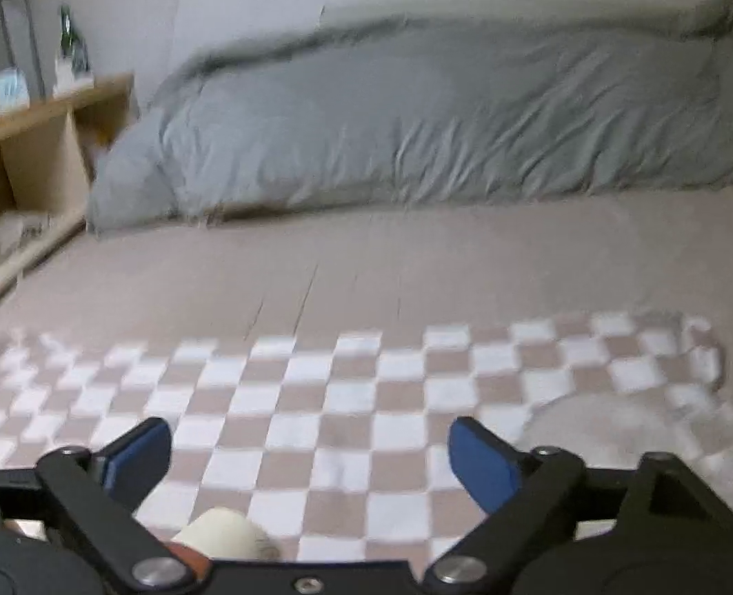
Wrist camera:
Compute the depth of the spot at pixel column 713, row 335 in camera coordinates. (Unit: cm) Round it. 52 centimetres.
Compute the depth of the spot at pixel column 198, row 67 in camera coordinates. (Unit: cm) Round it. 115 centimetres.
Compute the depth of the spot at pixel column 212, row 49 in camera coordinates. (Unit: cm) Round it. 116 centimetres.
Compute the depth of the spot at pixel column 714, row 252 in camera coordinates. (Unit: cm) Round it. 70 centimetres.
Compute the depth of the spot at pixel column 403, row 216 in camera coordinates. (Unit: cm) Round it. 96 centimetres.
